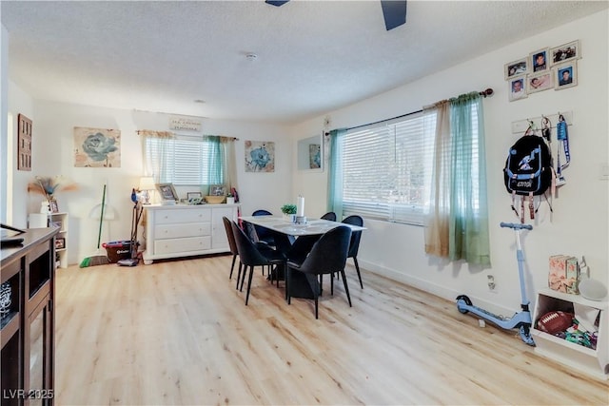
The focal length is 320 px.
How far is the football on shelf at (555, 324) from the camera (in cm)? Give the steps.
Edge pixels: (537, 323), (572, 323)
Physical size ~ 24.9 cm
Apparent size = 572 - 537 = 35 px
Depth = focal length * physical size / apparent size = 320 * 24.9 / 35 = 227.7 cm
